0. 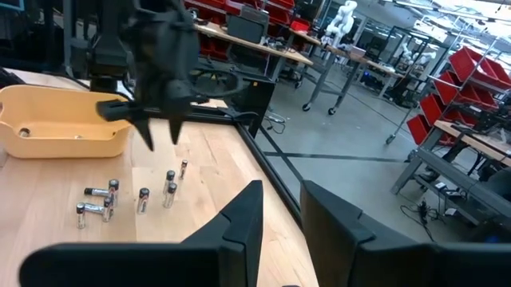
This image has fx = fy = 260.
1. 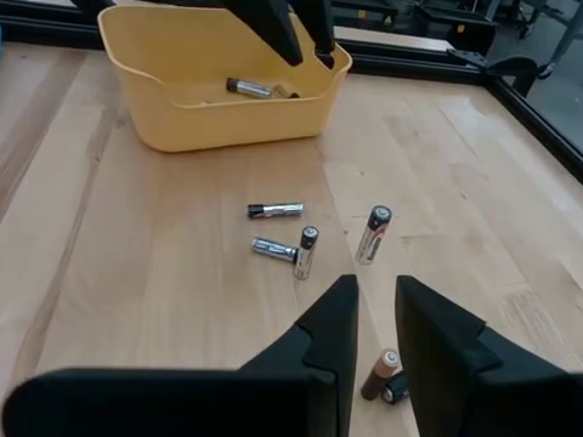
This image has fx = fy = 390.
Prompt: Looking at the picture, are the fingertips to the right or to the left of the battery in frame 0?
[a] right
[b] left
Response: a

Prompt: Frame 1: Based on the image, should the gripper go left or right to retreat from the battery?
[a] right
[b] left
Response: b

